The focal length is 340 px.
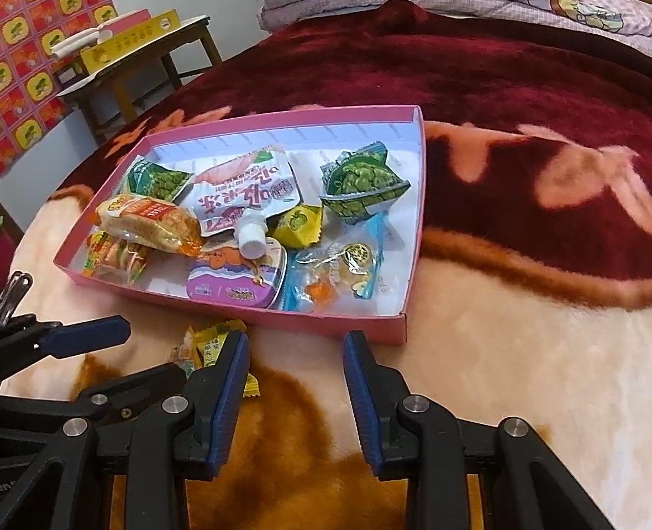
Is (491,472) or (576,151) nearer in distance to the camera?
(491,472)

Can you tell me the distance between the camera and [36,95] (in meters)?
0.846

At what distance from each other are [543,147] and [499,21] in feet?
1.710

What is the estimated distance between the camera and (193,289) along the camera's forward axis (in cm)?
19.0

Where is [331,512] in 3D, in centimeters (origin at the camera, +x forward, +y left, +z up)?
(12.2, -0.5, -11.0)

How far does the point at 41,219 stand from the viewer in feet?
1.188

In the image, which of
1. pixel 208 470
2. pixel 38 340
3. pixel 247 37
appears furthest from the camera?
pixel 247 37

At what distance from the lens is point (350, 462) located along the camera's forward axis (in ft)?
0.442

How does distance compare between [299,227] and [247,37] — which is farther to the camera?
[247,37]

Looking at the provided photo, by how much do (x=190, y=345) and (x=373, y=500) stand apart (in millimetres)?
120

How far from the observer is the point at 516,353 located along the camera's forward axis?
0.474 feet

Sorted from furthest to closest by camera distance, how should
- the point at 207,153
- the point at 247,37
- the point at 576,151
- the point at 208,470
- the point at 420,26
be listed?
the point at 247,37 → the point at 420,26 → the point at 207,153 → the point at 576,151 → the point at 208,470

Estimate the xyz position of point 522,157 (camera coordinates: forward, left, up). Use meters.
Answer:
(0.209, -0.145, 0.076)

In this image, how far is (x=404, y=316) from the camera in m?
0.138

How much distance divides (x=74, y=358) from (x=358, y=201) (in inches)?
9.15

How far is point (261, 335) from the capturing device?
18.3 cm

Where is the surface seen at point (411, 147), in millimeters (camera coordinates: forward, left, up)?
(246, -67, 89)

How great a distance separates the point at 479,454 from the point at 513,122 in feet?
0.982

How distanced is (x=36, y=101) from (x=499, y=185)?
1530mm

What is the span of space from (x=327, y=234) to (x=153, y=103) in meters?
1.655

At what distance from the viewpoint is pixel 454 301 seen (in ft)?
0.558

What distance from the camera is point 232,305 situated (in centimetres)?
16.2
